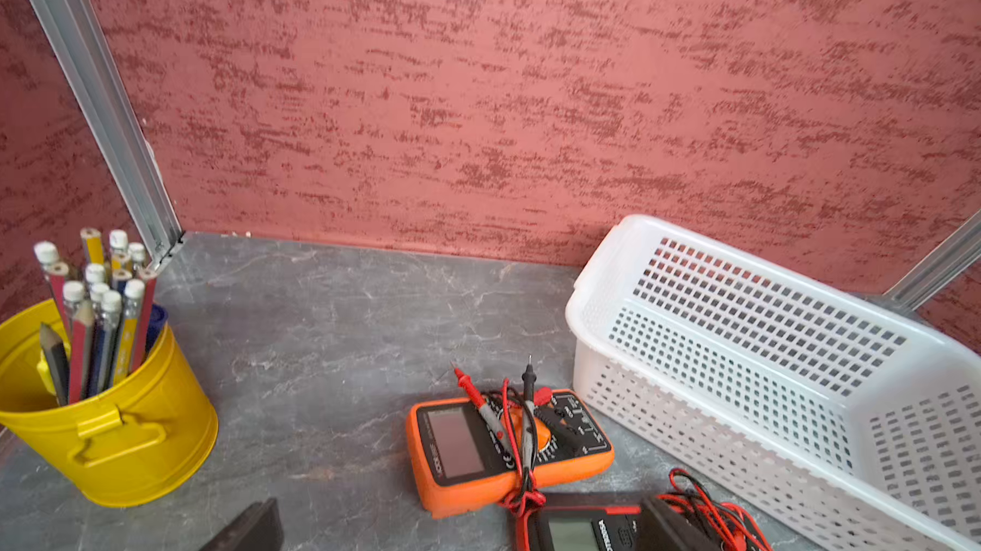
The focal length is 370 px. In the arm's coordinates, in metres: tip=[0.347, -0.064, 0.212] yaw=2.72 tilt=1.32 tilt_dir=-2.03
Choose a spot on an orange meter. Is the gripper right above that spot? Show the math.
Orange meter: at (500, 452)
Where the gripper would land: below the picture
Gap right in the picture ≈ 0.058 m
Gap up in the picture ≈ 0.107 m
Picture right, in the arm's axes = (cos(yaw), sin(yaw)) = (cos(2.72), sin(2.72)) = (-0.912, 0.409)
Picture up, in the arm's axes = (-sin(yaw), cos(yaw)) = (-0.409, -0.912)
Move = gap right × picture right + gap up × picture up = 0.058 × (-0.912, 0.409) + 0.107 × (-0.409, -0.912) = (-0.097, -0.074) m
New position = tip + move = (0.347, -0.064) + (-0.097, -0.074) = (0.250, -0.138) m
Distance to move = √((-0.097)² + (-0.074)²) = 0.122 m
Lined up (within 0.02 m)? 0.122 ≥ 0.02, so no
